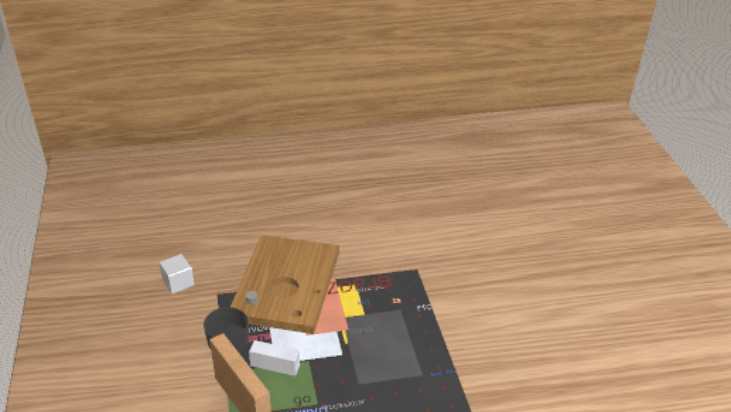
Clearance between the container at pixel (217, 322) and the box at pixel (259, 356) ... 17 millimeters
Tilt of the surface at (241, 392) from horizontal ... 89 deg
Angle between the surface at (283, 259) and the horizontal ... 0 deg
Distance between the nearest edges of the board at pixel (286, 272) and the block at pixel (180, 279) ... 66 millimeters
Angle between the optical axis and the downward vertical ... 52 deg
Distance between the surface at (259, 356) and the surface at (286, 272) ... 160 millimeters
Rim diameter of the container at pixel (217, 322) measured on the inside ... 54 millimeters
